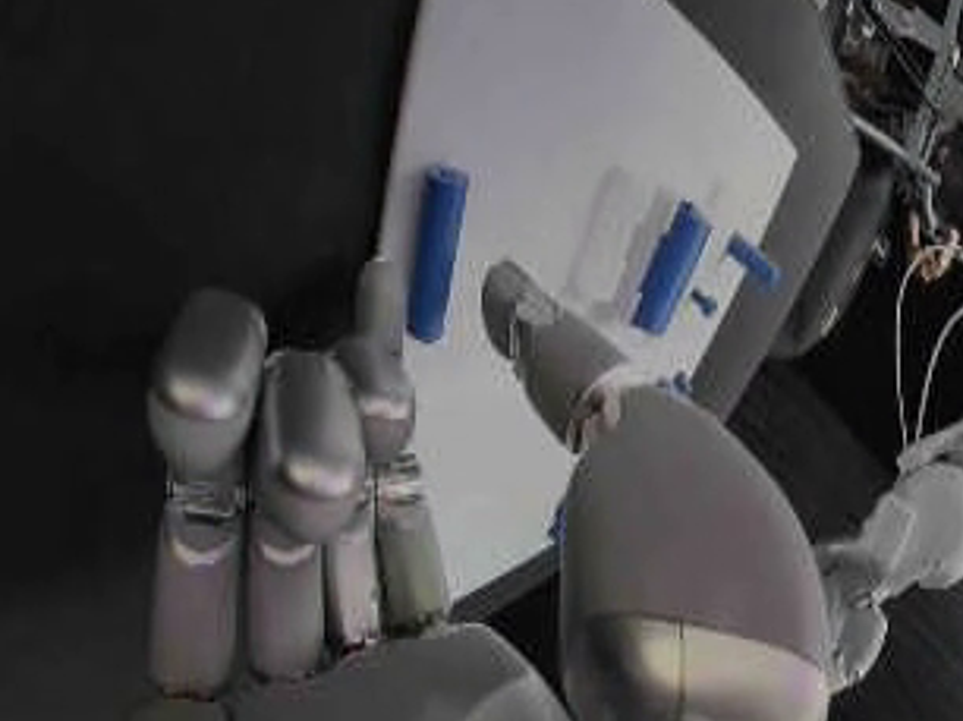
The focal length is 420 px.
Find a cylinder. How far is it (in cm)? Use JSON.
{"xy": [668, 262], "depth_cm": 20.2}
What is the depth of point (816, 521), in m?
1.452
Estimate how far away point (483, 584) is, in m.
0.387
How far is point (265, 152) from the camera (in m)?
0.106
